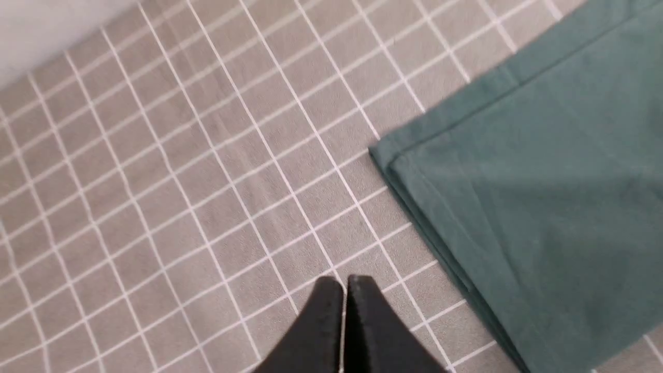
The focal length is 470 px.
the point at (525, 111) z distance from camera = 16 in
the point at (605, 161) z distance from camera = 14 in
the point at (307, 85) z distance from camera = 18 in
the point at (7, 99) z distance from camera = 20 in
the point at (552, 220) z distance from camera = 14 in
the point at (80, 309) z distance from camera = 18 in
